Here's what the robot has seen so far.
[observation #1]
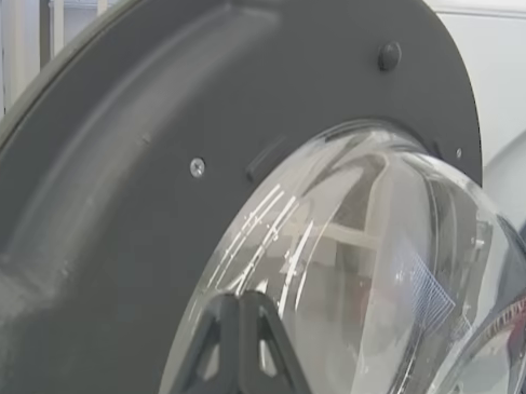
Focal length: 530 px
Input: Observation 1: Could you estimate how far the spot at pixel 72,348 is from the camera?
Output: about 174 mm
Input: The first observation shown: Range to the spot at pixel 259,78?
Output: about 191 mm
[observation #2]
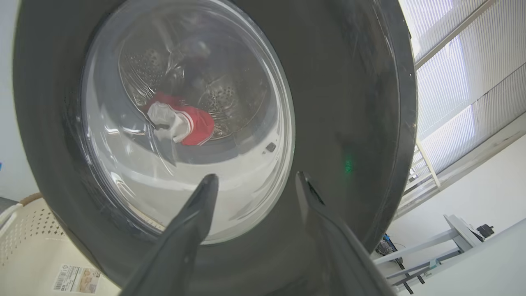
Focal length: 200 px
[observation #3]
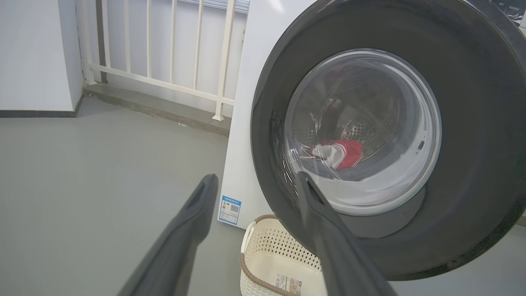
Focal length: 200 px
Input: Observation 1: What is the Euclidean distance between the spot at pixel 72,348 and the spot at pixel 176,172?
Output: about 69 mm
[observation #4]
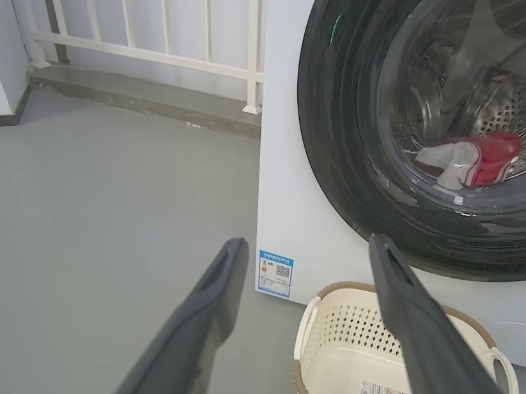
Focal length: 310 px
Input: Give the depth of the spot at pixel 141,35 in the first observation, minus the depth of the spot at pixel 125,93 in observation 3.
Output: -1173 mm
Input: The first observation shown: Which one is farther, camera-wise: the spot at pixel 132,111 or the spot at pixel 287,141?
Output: the spot at pixel 287,141
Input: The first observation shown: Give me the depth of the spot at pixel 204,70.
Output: about 178 mm
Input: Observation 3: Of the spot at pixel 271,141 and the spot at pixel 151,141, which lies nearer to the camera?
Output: the spot at pixel 271,141
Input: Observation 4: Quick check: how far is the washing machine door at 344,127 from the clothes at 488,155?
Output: about 219 mm
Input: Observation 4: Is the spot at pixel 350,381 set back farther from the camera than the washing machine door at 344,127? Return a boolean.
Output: true
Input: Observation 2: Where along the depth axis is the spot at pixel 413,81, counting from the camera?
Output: about 135 mm
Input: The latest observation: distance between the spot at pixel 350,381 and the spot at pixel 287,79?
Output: about 484 mm
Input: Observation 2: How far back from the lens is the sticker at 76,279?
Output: about 398 mm
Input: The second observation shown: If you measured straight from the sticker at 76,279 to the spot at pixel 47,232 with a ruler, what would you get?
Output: about 118 mm
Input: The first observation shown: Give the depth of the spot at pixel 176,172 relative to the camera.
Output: about 177 mm
